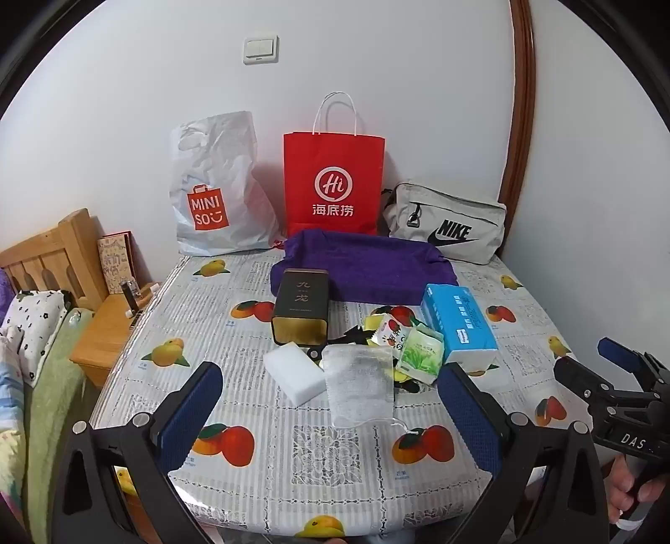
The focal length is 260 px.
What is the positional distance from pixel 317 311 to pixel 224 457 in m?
0.231

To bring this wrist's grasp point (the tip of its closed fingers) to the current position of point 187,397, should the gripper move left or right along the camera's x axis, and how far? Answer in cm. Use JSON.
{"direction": "left", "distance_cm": 5.1}

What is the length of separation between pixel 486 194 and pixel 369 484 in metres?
0.884

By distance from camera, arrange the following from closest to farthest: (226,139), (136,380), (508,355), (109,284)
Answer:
(136,380) → (508,355) → (226,139) → (109,284)

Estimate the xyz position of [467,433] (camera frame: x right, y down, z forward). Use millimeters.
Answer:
(50, 52, 74)

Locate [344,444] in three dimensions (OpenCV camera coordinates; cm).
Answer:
(1.6, 18.1, 26.4)

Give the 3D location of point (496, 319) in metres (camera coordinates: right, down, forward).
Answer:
(0.341, 0.059, 0.450)

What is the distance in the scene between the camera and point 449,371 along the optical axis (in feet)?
0.310

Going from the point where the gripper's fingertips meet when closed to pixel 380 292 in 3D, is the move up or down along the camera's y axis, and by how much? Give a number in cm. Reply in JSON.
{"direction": "up", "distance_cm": 3.2}

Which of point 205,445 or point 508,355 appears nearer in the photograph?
point 205,445

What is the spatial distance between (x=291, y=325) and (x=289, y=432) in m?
0.148

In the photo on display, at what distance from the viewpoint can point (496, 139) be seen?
60.0cm

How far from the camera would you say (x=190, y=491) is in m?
0.190

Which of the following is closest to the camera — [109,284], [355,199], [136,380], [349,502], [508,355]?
[349,502]

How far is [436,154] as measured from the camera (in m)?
0.639

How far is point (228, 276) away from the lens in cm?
51.5

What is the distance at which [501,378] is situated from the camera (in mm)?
333

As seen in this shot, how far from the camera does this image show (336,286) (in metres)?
0.460

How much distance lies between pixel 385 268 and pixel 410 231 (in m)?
0.139

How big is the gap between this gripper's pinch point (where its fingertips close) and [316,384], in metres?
0.189

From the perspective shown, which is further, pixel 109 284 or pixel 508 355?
pixel 109 284

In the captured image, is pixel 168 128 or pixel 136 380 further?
pixel 168 128

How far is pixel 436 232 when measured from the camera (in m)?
0.599

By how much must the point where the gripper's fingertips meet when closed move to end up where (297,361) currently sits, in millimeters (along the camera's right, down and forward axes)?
(-43, 58, 195)

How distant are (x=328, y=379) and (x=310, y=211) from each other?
42.4 cm

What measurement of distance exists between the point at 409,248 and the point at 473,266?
7.56 inches

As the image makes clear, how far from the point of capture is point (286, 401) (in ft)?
1.003
